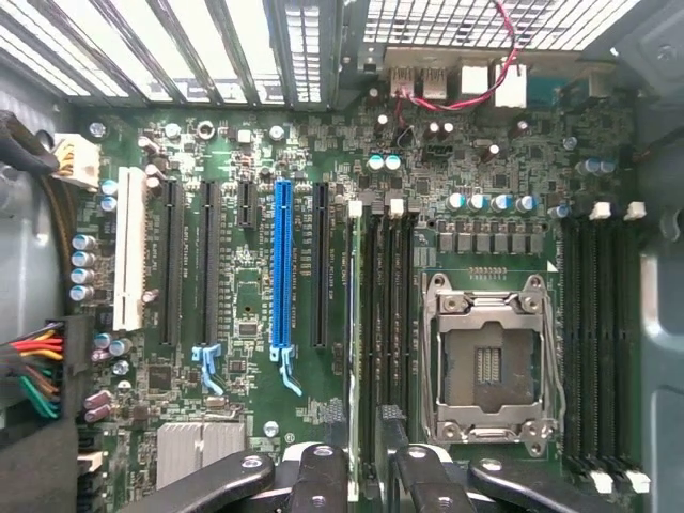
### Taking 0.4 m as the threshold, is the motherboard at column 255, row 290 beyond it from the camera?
no

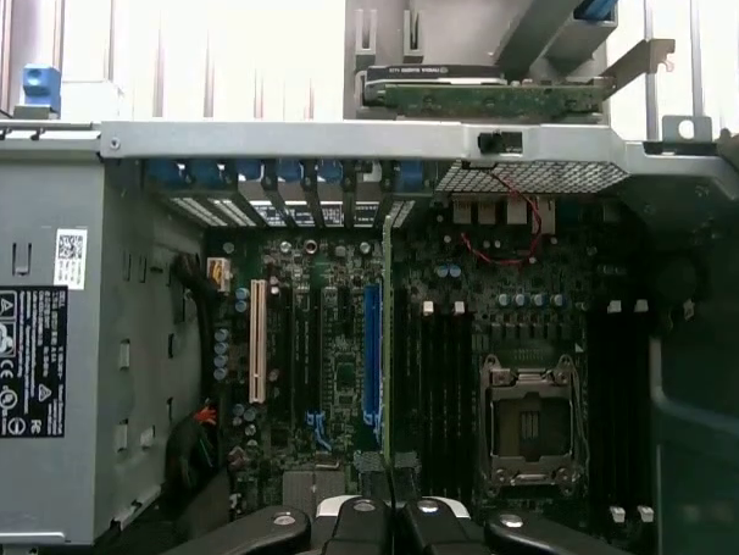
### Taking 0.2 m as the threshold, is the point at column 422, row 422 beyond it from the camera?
yes

